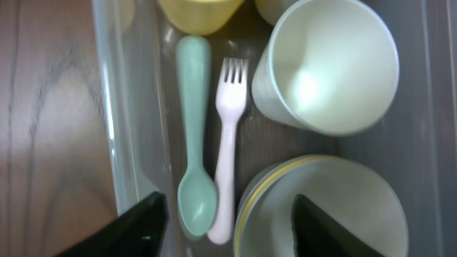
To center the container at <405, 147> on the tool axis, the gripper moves 18.2 centimetres right and 4.5 centimetres down.
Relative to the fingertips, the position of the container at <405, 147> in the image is higher.
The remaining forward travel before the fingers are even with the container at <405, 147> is 13.5 centimetres.
